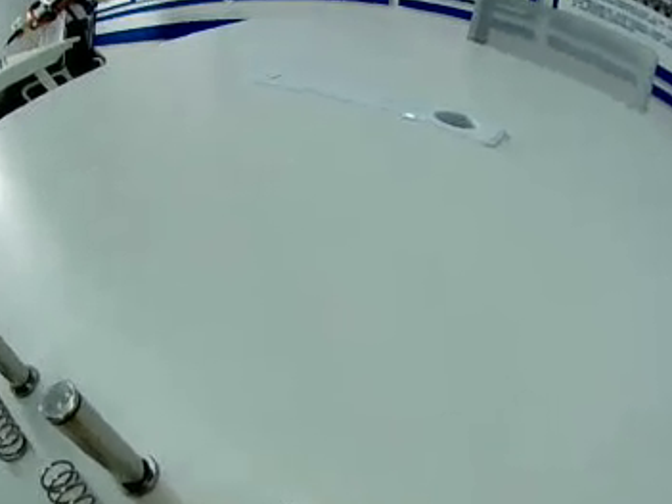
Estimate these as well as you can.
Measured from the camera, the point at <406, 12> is 1.777 metres away.
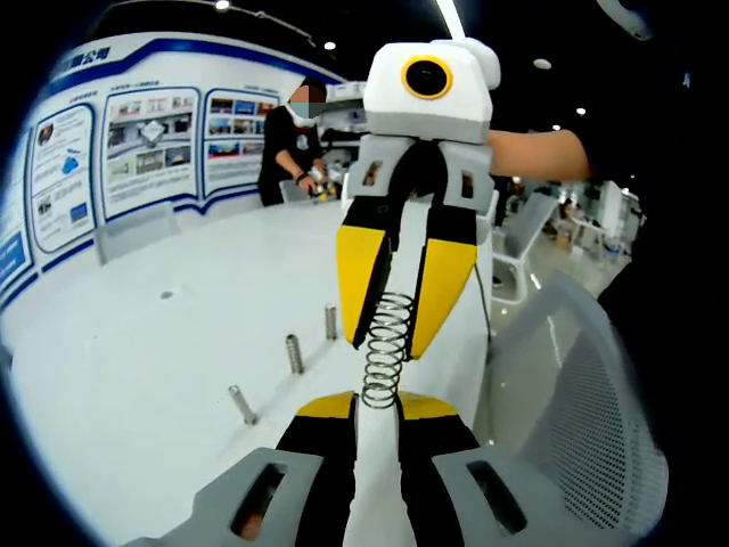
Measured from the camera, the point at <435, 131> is 0.121 metres away.
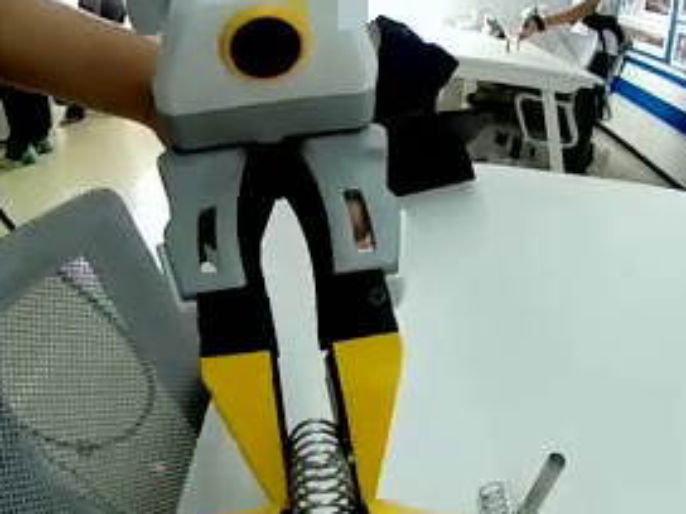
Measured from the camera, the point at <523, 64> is 2.046 metres away.
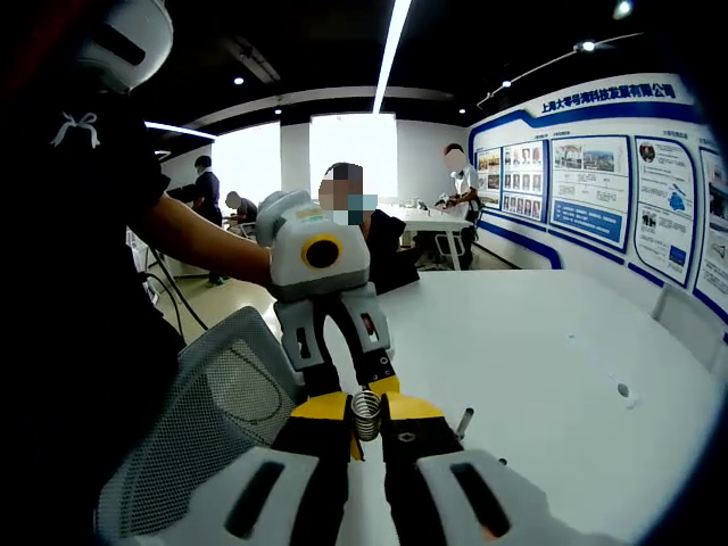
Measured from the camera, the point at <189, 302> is 2.309 metres away.
